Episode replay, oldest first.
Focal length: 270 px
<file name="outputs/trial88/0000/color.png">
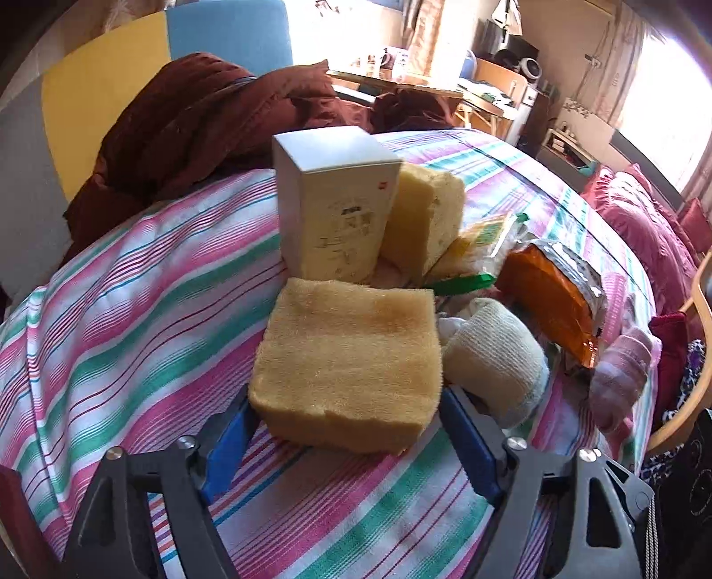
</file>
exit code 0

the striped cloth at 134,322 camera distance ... 147 mm
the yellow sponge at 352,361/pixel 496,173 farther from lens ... Pixel 496,173
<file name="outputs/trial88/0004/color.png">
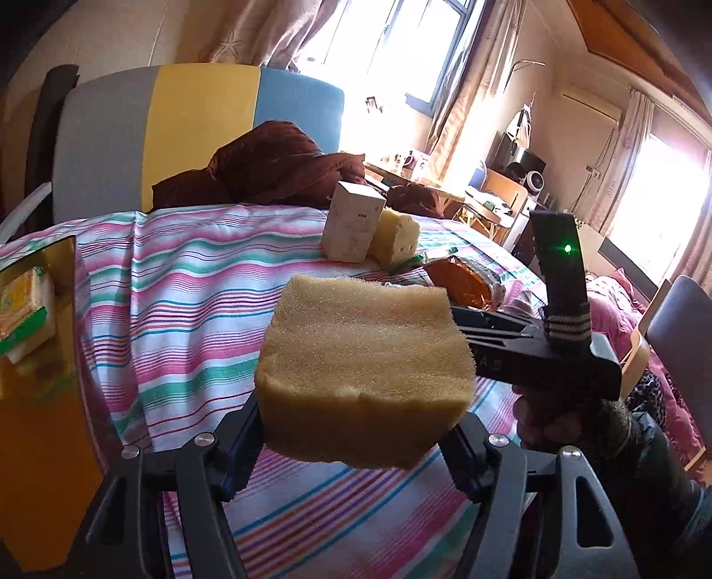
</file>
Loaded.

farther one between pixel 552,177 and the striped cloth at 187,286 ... Pixel 552,177
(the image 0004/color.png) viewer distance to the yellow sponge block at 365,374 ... 81 mm
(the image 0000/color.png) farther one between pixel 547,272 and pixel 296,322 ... Pixel 547,272
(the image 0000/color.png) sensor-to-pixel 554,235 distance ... 276 mm
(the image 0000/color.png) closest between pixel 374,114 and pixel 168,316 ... Pixel 168,316
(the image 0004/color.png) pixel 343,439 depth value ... 84 mm
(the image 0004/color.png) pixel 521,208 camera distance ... 1805 mm
